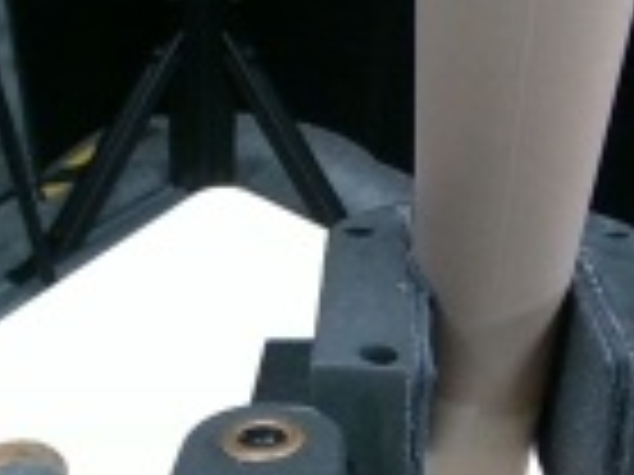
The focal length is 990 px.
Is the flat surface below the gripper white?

Yes, the flat surface is white.

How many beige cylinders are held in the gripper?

There is one beige cylinder in the gripper.

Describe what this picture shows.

A dark gray gripper holds a smooth beige cylinder between its jaws, with a bright white surface below and black frame bars in the background.

Is it the case that the spot seen at (207,89) is closer to the camera than point (234,308)? (Y/N)

N

